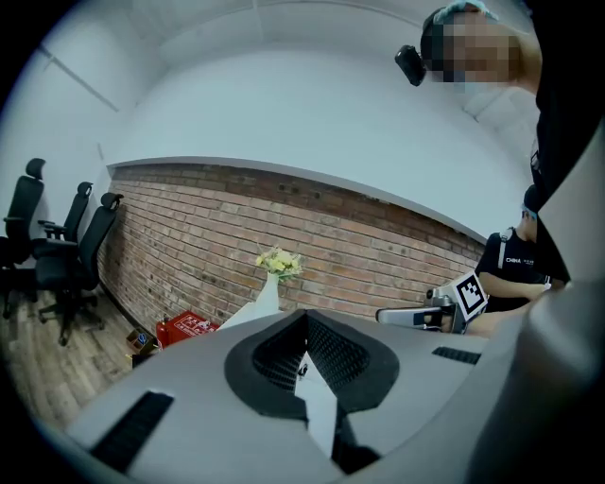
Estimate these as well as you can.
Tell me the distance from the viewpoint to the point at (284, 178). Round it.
29 in
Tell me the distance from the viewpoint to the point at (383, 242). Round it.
27 in
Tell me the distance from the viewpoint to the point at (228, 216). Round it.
28 in
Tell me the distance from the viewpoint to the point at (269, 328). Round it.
3 in
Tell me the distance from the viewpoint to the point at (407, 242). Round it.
27 in
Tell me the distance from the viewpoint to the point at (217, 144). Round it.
24 in
